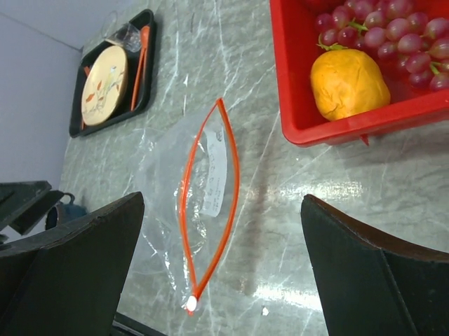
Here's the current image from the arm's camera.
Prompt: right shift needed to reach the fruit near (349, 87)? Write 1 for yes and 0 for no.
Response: 1

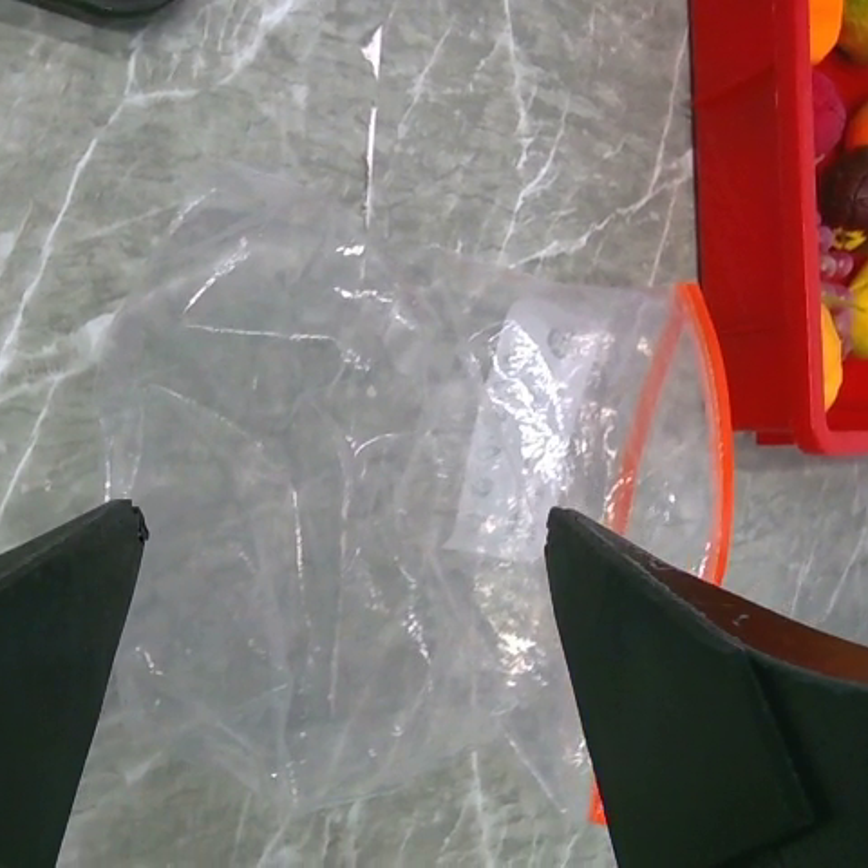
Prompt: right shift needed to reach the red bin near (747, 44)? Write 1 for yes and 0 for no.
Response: 1

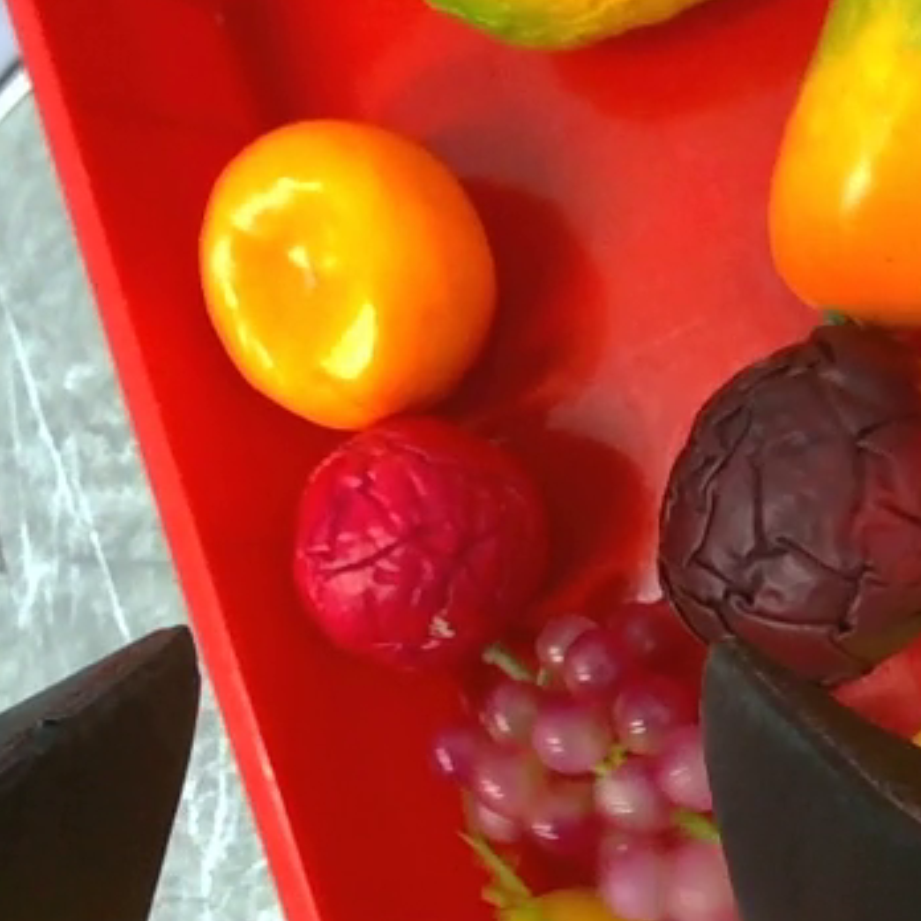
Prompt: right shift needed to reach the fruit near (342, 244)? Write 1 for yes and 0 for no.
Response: 0

